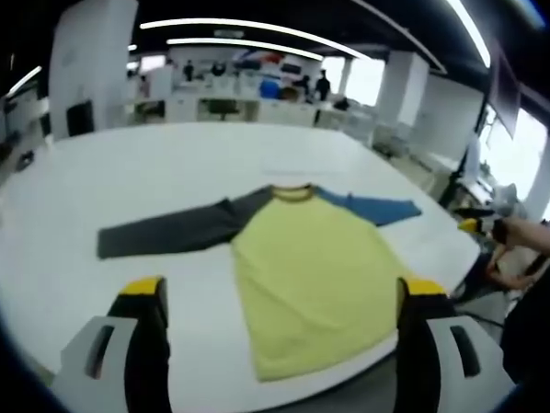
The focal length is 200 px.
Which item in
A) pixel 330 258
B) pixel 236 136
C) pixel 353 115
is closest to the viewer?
pixel 330 258

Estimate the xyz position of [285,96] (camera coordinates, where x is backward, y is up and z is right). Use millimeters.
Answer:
(-2302, 1459, 133)

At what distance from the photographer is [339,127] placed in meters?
2.209

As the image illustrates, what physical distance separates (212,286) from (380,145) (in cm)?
366.9

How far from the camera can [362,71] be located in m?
4.035

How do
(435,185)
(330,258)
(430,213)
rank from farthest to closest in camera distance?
(435,185) > (430,213) > (330,258)

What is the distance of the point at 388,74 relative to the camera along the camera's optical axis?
3156mm

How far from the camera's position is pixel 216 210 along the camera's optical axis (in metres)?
0.431

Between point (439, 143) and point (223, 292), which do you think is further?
point (439, 143)

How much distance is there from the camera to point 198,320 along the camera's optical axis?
0.235 m

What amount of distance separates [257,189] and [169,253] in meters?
0.279

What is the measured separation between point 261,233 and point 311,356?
0.827ft

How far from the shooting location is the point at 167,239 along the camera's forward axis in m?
0.336

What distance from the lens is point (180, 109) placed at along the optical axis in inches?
76.06

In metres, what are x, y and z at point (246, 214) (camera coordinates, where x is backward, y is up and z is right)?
(-0.433, -0.018, -0.064)

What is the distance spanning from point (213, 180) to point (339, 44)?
5862 millimetres

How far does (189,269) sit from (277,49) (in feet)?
21.634

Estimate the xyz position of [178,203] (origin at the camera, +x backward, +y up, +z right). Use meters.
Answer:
(-0.426, 0.005, -0.228)

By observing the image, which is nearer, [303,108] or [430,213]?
[430,213]

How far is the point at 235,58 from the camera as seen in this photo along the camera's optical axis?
4.692 m

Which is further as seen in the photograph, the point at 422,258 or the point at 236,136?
the point at 236,136

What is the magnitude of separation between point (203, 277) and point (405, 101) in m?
4.614

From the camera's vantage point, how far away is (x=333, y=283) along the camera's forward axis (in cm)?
32.1
